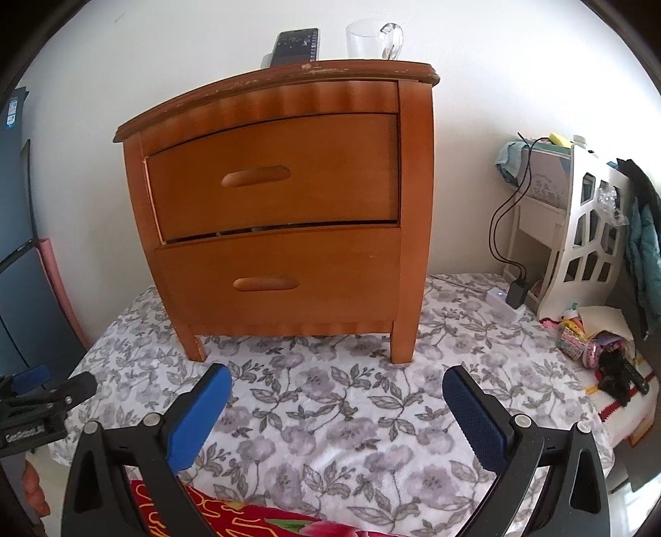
Would the wooden nightstand at pixel x=413, y=206 be farther from the viewpoint than the spot at x=379, y=317? nope
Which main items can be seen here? Wooden cabinet, glass mug, dark handheld device, floral fabric, black cable, white stand, red patterned fabric, gripper jaws
Report the point-to-point distance between the spot at x=543, y=248 and the spot at x=389, y=417. Measure in m. Round it. Tell me briefly. Around 0.79 metres.
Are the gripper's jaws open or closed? The gripper's jaws are wide open.
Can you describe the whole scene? A small brown wooden cabinet with two drawers stands on a surface covered with grey floral fabric, against a white wall. A dark handheld device and a clear glass mug sit on top of it, and a white stand with assorted clutter is off to the right. Black gripper jaws with blue pads reach in from the bottom of the view.
